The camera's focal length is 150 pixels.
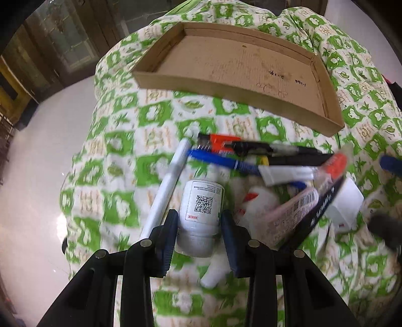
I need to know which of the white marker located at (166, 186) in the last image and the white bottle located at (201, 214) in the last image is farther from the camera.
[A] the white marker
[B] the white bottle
A
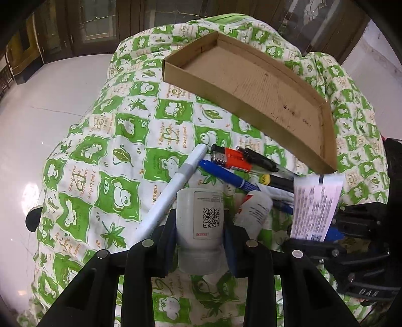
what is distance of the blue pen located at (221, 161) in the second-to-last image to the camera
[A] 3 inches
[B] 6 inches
B
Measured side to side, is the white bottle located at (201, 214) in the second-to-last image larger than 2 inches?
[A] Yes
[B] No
B
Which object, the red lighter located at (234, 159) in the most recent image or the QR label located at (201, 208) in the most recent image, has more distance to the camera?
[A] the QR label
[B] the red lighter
B
